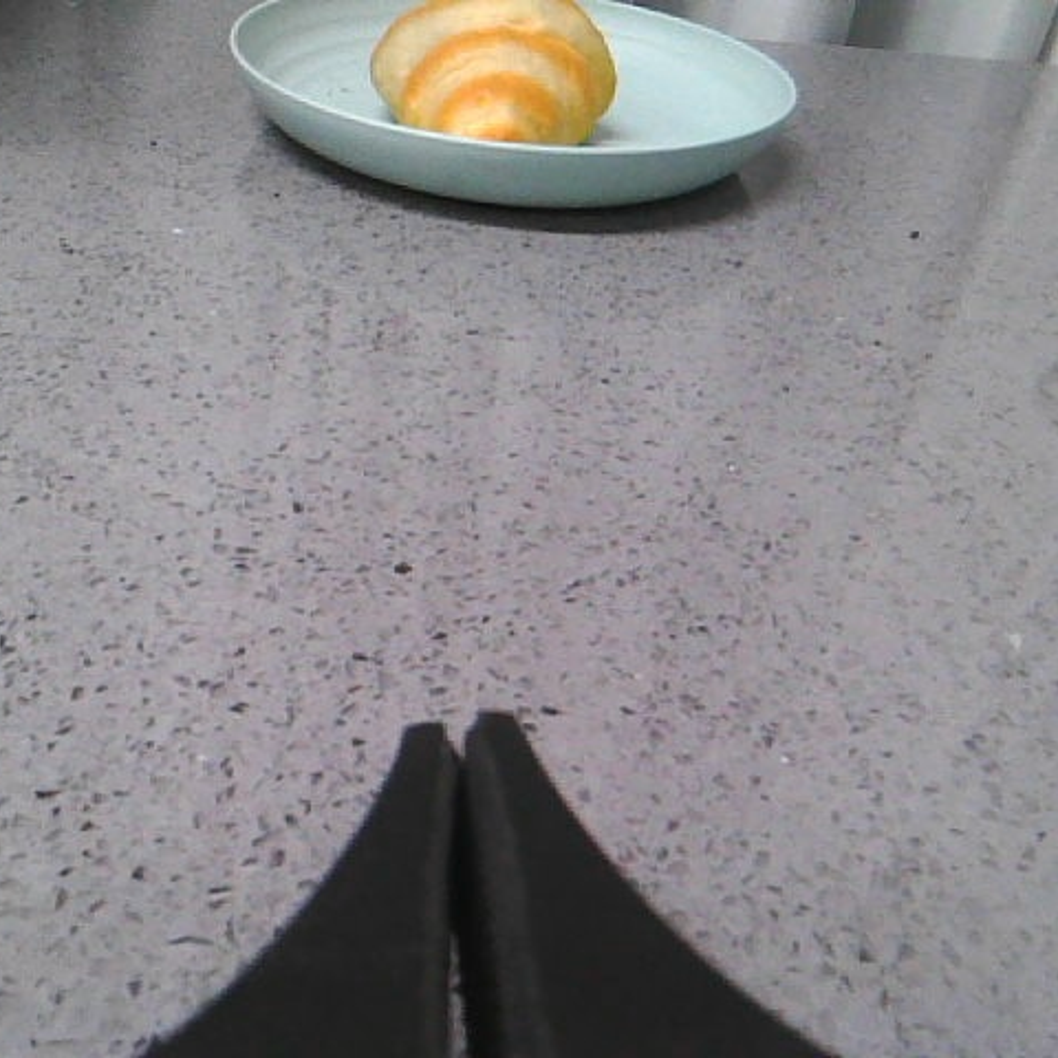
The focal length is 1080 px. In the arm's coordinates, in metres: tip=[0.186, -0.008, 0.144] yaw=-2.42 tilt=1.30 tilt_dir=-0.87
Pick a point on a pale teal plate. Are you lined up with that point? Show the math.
Pale teal plate: at (704, 100)
Spot straight below the gripper: (459, 1003)
Offset right in the image ~ 0.101 m
Offset up in the image ~ 0.364 m
Image right, in the arm's axes = (cos(yaw), sin(yaw)) = (cos(-2.42), sin(-2.42)) = (-0.751, -0.661)
Image up, in the arm's axes = (-sin(yaw), cos(yaw)) = (0.661, -0.751)
Move = offset right * image right + offset up * image up = 0.101 * (-0.751, -0.661) + 0.364 * (0.661, -0.751) = (0.165, -0.340) m
Goal = tip + move = (0.186, -0.008) + (0.165, -0.340) = (0.351, -0.348) m
Length of the move = sqrt(0.165**2 + (-0.340)**2) = 0.378 m
Lined up (within 0.02 m)? 0.378 >= 0.02, so no
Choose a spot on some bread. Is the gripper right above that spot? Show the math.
Bread: at (516, 71)
Spot straight below the gripper: (459, 1003)
Offset right in the image ~ 0.021 m
Offset up in the image ~ 0.285 m
Image right, in the arm's axes = (cos(yaw), sin(yaw)) = (cos(-2.42), sin(-2.42)) = (-0.751, -0.661)
Image up, in the arm's axes = (-sin(yaw), cos(yaw)) = (0.661, -0.751)
Move = offset right * image right + offset up * image up = 0.021 * (-0.751, -0.661) + 0.285 * (0.661, -0.751) = (0.173, -0.228) m
Goal = tip + move = (0.186, -0.008) + (0.173, -0.228) = (0.359, -0.236) m
Length of the move = sqrt(0.173**2 + (-0.228)**2) = 0.286 m
Lined up (within 0.02 m)? 0.286 >= 0.02, so no
